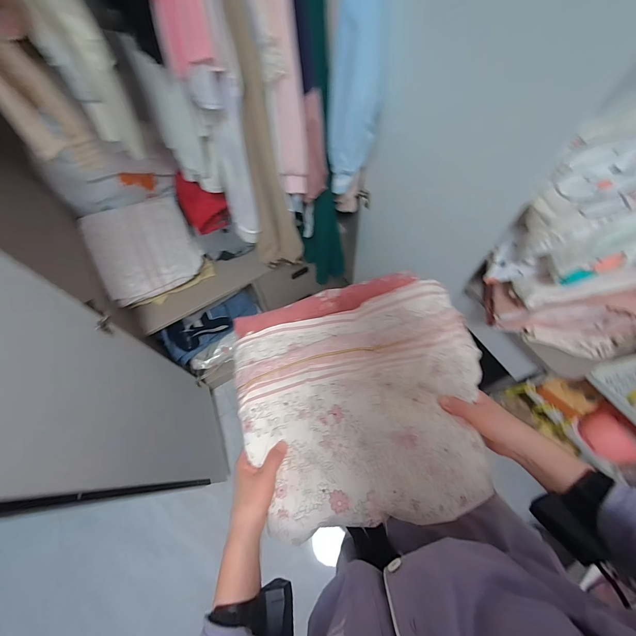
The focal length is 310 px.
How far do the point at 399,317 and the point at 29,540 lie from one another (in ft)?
5.44

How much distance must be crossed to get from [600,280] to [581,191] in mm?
136

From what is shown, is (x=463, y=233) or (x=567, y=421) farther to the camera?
(x=567, y=421)

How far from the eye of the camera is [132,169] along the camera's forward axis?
100.5cm

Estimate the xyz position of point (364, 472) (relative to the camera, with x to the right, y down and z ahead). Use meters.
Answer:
(0.065, 0.214, 0.425)

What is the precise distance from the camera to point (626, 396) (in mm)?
820

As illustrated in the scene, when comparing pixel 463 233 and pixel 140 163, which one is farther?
pixel 140 163

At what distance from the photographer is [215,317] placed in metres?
1.23

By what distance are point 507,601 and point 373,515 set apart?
0.18 meters

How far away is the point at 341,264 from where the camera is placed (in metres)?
1.04

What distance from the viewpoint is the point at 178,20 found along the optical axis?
18.84 inches

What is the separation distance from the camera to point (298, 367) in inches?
16.96

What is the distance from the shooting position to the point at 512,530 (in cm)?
48.3

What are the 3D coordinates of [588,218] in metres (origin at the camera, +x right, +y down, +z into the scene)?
(0.378, -0.140, 0.429)

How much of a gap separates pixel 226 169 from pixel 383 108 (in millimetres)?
425

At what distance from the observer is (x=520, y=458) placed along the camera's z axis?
40.6cm

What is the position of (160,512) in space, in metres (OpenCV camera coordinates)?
(-0.629, 0.779, 1.228)

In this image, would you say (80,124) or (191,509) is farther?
(191,509)

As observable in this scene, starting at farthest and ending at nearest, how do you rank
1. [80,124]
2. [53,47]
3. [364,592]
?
[80,124], [53,47], [364,592]

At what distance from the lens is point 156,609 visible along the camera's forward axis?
3.689ft

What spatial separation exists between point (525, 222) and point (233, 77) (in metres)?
0.56

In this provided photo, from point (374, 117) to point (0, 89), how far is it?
67.1 cm

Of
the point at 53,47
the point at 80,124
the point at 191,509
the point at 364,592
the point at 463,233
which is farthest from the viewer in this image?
the point at 191,509
